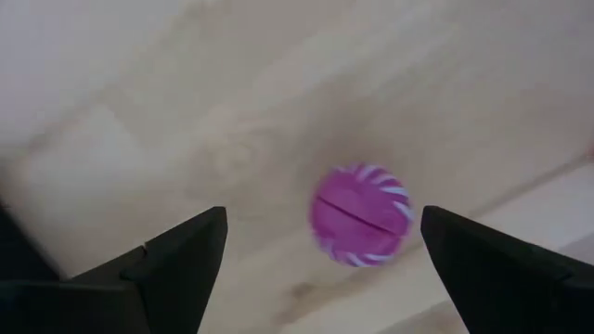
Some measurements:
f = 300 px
Query: Quick one: is the magenta striped ball at column 360, row 214 under 0.1 metres wide?
[A] No
[B] Yes
Result: [B] Yes
